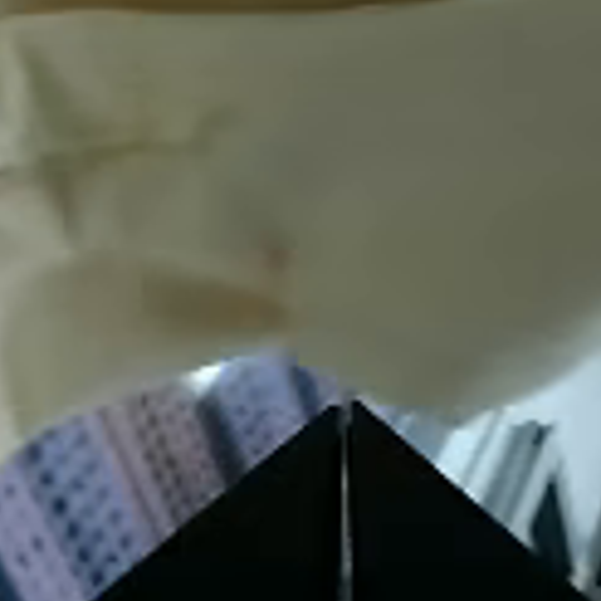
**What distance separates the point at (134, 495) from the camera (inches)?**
18 in

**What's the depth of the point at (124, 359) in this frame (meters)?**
0.38 m

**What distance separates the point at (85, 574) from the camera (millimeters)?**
429 mm

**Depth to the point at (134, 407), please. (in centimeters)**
44 cm

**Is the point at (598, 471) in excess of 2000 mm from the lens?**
No

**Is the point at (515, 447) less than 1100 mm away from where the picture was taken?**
Yes

